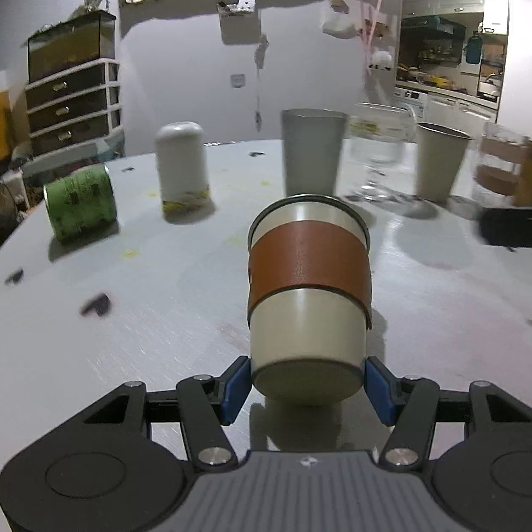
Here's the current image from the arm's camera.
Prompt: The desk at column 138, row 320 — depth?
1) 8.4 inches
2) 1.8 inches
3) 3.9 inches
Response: 1) 8.4 inches

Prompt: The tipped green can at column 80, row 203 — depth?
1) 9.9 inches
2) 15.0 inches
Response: 1) 9.9 inches

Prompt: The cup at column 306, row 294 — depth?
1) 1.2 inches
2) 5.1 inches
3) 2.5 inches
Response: 2) 5.1 inches

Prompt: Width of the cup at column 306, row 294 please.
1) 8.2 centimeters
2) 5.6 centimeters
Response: 2) 5.6 centimeters

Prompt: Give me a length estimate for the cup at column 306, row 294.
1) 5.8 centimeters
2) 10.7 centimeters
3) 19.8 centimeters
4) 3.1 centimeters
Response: 2) 10.7 centimeters

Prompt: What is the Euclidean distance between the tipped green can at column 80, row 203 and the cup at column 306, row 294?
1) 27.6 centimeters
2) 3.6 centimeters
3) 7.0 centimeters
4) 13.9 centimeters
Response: 1) 27.6 centimeters

